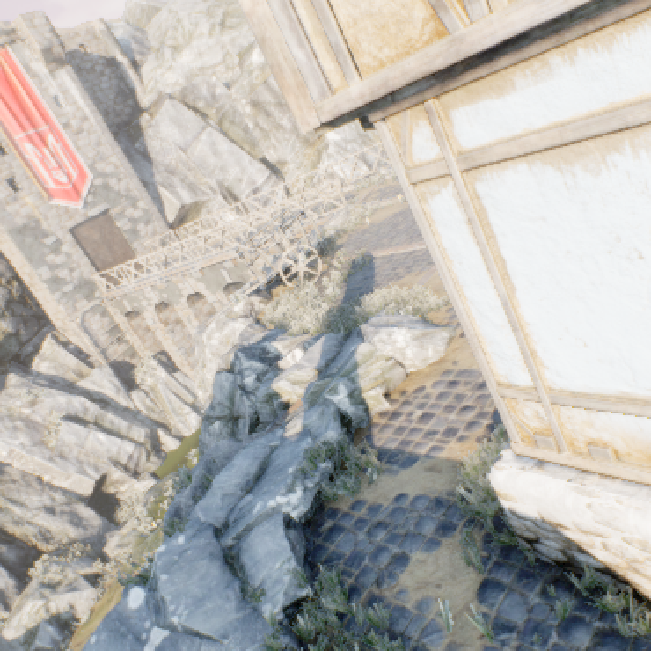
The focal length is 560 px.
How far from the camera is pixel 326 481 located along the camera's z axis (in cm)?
703

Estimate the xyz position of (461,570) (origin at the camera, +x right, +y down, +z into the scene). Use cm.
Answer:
(124, 225, 515)

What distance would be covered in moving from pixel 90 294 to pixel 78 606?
16.8m

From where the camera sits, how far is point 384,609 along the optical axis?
4978mm

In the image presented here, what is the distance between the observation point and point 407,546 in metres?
5.70

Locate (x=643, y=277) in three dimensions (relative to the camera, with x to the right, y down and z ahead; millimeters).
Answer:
(1699, -257, 3067)

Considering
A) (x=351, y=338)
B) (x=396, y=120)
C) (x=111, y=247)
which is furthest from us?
(x=111, y=247)

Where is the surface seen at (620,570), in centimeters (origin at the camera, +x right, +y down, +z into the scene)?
(219, 183, 422)

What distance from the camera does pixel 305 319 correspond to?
1238 cm

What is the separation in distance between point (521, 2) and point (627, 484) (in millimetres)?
3152

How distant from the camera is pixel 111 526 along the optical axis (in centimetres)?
2591

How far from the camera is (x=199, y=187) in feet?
125

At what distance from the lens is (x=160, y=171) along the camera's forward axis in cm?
3752

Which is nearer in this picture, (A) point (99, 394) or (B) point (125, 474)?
(B) point (125, 474)

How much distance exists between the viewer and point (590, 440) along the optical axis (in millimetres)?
4057

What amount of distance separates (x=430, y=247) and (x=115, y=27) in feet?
150

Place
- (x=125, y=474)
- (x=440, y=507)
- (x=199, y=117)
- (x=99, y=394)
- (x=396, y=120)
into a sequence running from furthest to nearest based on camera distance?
(x=199, y=117)
(x=99, y=394)
(x=125, y=474)
(x=440, y=507)
(x=396, y=120)

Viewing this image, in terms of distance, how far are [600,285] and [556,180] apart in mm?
674

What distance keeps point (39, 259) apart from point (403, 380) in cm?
2723

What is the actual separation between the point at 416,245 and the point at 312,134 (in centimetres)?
2705

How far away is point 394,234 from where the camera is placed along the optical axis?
50.9 feet

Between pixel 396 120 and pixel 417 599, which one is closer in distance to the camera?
pixel 396 120

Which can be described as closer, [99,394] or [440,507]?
[440,507]
